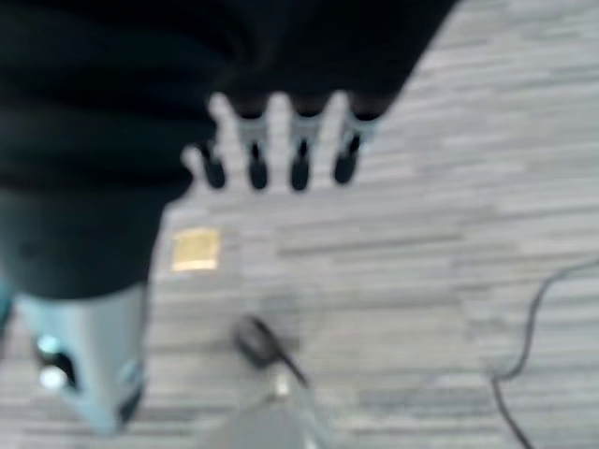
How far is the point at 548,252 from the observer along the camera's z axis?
531 millimetres

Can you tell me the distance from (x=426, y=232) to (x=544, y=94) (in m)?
0.462

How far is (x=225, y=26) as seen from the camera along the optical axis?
2.47 inches

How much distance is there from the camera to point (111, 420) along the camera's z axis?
0.214m

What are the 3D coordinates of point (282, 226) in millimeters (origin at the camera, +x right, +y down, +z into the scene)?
(-7, -25, 616)

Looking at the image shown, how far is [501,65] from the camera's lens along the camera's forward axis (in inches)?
28.48

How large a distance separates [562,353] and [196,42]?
2.128 ft

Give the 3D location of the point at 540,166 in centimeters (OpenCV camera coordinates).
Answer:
(51.9, -14.8, 60.1)

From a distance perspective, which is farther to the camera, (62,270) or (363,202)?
(363,202)

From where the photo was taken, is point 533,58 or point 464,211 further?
point 533,58

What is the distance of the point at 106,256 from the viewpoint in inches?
4.09

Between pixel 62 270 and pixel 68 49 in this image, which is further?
pixel 62 270

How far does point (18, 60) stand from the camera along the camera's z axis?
74 millimetres

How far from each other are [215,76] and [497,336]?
1.931 feet

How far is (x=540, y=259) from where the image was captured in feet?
1.728

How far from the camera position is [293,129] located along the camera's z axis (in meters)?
0.133

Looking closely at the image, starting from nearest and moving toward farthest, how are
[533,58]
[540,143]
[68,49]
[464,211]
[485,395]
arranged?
[68,49] < [485,395] < [464,211] < [540,143] < [533,58]

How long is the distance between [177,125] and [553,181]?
76.1cm

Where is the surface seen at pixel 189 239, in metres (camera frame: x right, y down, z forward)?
(-0.206, 0.002, 0.634)

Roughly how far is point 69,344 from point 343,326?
1.437 feet

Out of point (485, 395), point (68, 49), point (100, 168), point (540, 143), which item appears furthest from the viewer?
point (540, 143)

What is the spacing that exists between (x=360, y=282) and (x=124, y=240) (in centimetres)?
49.3

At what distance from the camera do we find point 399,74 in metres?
0.087
